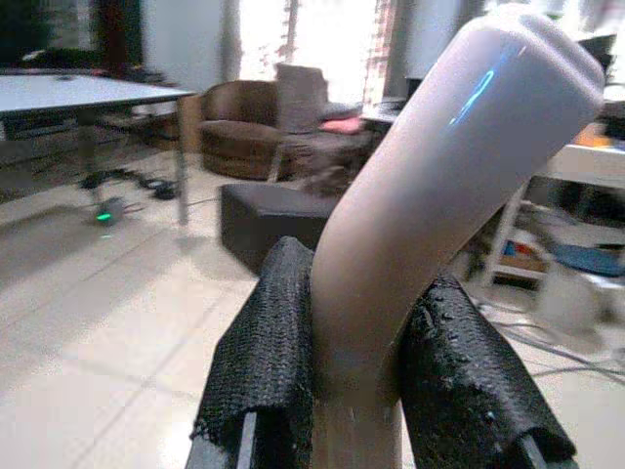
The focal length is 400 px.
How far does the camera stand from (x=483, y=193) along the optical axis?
2.48 inches

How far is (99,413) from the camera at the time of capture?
95.4 centimetres

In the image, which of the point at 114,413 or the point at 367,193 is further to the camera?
the point at 114,413

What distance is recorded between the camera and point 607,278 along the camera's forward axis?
4.345ft

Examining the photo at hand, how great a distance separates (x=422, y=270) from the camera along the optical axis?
0.07 metres

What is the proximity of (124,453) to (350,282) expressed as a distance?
1037 mm

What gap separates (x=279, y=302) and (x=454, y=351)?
0.096 ft

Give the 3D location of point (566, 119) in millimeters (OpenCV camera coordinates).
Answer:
(40, -18, 63)

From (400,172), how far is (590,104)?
0.03m

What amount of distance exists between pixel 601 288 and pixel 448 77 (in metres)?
1.57

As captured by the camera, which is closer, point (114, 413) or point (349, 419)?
point (349, 419)

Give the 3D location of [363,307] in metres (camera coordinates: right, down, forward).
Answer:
(0.009, 0.013, 0.068)

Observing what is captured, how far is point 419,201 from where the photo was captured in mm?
63

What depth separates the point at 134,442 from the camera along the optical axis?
2.962 ft

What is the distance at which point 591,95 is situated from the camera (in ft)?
0.21

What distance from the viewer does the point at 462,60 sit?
0.06 metres

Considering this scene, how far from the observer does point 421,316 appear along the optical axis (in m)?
0.07

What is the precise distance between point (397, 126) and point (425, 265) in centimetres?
2.5

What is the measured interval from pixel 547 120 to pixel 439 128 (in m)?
0.02

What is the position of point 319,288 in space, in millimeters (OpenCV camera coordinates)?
(1, 10, 72)

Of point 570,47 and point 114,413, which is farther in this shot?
point 114,413
